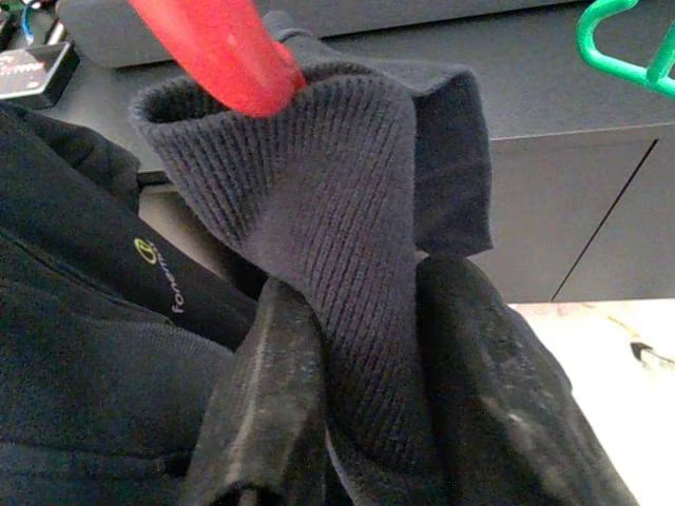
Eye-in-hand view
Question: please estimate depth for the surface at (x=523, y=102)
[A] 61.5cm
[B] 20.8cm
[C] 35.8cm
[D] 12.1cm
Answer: [C] 35.8cm

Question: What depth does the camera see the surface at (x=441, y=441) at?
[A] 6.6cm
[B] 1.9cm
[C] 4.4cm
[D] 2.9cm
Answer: [A] 6.6cm

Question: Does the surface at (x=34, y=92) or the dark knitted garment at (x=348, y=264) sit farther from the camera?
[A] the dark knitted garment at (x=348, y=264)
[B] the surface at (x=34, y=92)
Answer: [B] the surface at (x=34, y=92)

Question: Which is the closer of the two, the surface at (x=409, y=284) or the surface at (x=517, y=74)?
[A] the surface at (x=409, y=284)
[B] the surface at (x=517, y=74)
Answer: [A] the surface at (x=409, y=284)

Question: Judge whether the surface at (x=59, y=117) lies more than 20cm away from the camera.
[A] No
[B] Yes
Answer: [B] Yes

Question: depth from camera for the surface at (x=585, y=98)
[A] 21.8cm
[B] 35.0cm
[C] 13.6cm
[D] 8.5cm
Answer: [B] 35.0cm

